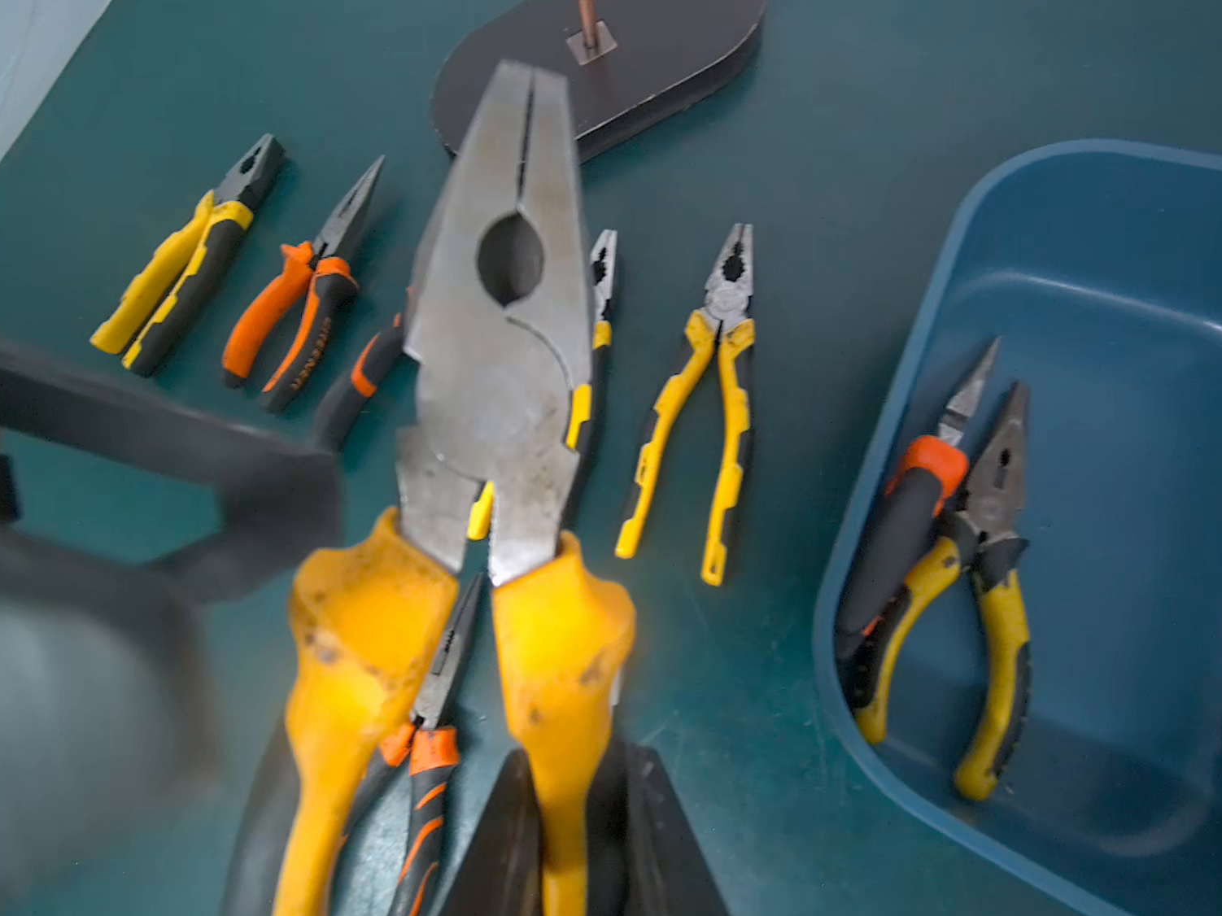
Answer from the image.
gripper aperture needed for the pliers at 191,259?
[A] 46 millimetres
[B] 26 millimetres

[A] 46 millimetres

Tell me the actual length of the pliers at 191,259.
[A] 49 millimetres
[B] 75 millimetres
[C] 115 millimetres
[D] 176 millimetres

[D] 176 millimetres

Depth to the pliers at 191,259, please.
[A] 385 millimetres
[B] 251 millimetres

[A] 385 millimetres

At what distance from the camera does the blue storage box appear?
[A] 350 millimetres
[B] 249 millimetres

[B] 249 millimetres

